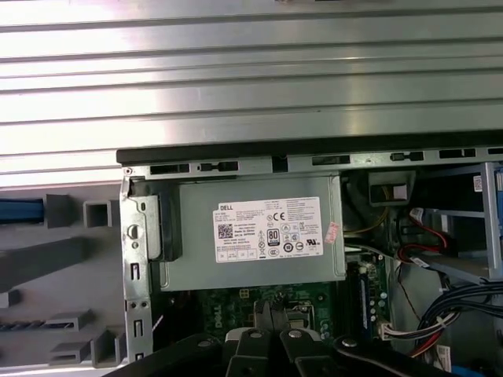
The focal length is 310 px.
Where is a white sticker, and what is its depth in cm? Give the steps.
Location: (277, 228)
Opposite edges: (213, 233), (321, 226)
Size in the image = √((321 - 213)² + (233 - 226)²) = 108 px
True size ≈ 7.7 cm
Depth = focal length · true size / size in the image = 310 · 7.7 / 108 = 22.1 cm
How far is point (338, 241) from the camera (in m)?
0.224
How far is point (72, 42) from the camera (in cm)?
38.1
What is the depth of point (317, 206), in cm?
22.4
